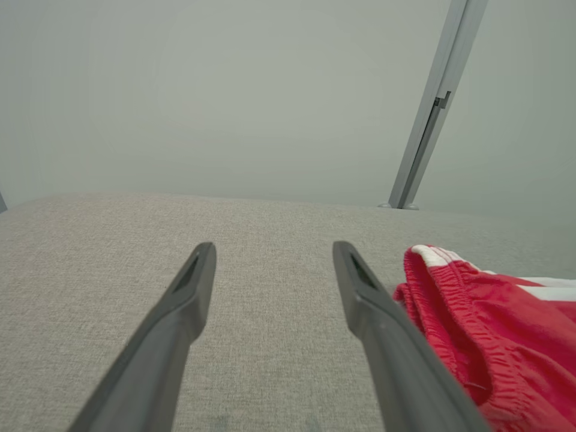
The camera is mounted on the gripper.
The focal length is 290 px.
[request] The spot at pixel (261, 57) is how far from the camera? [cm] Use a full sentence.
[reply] Looking through the camera, the spot at pixel (261, 57) is about 57.2 centimetres away.
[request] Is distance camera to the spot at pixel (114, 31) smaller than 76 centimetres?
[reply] yes
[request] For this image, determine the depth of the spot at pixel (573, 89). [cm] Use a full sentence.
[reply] The spot at pixel (573, 89) is at a depth of 62.5 centimetres.
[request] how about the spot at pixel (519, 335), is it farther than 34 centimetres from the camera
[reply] no
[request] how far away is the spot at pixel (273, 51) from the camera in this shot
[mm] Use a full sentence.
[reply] The range from the camera to the spot at pixel (273, 51) is 567 millimetres.
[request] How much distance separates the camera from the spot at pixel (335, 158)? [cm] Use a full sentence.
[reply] The camera sees the spot at pixel (335, 158) at a depth of 67.7 centimetres.
